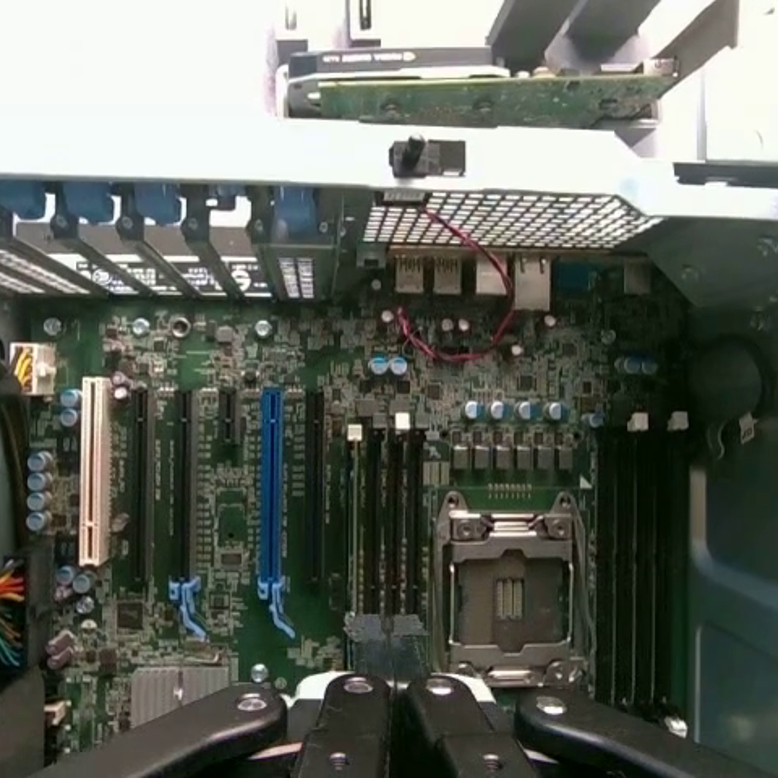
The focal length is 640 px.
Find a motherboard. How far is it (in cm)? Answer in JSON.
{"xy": [281, 495], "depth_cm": 31.1}
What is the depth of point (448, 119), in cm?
28.2
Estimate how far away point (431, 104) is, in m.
0.27
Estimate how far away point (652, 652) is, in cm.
31.8
